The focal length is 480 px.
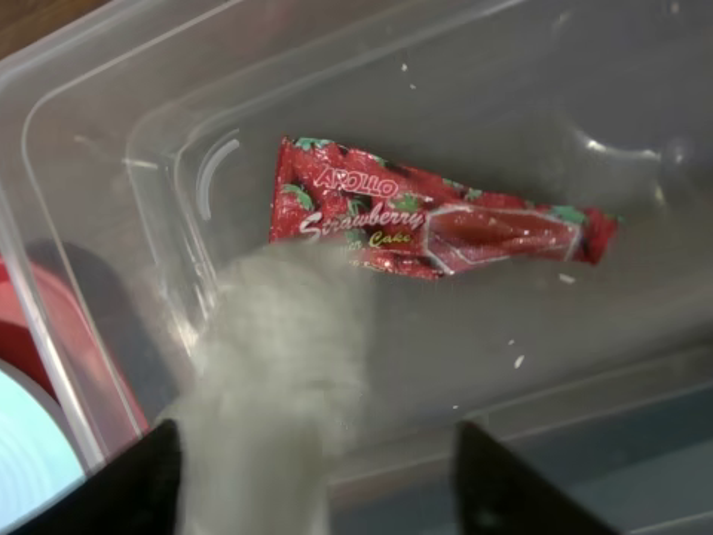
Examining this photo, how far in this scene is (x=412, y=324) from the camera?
0.727ft

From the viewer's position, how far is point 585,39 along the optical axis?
0.203 meters

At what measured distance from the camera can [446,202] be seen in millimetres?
193

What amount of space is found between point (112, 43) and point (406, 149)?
0.128m

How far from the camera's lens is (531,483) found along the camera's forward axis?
2.74 inches

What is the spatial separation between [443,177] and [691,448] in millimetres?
163

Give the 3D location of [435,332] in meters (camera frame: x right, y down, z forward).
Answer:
(0.035, 0.029, 0.222)

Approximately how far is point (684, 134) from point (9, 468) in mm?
353

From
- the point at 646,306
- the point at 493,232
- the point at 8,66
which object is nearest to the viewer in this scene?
the point at 8,66

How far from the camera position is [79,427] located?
126mm

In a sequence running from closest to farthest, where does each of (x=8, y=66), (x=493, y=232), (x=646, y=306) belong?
(x=8, y=66), (x=493, y=232), (x=646, y=306)

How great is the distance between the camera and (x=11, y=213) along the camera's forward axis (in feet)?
0.393

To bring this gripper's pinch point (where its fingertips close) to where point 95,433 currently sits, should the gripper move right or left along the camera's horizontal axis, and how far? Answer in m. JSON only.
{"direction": "left", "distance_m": 0.065}

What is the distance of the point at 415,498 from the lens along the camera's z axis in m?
0.231

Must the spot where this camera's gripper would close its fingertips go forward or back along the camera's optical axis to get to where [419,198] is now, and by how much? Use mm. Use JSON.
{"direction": "forward", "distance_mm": 99}

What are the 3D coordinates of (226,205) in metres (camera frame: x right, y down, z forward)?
(-0.060, -0.028, 0.216)

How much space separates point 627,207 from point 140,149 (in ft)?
0.711

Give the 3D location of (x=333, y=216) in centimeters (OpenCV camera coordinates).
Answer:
(-1.0, -2.1, 20.1)

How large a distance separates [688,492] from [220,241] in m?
0.239

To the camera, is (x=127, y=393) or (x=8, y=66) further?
(x=127, y=393)

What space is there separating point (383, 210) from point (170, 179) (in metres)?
0.099

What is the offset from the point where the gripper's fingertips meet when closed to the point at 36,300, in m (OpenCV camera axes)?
(-0.078, -0.026, 0.028)

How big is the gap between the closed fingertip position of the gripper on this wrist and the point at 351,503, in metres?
0.159

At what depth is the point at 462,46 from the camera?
0.673 ft

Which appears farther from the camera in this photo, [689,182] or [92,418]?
[689,182]

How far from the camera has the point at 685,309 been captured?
217 mm

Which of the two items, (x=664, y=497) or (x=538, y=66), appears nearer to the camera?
(x=538, y=66)
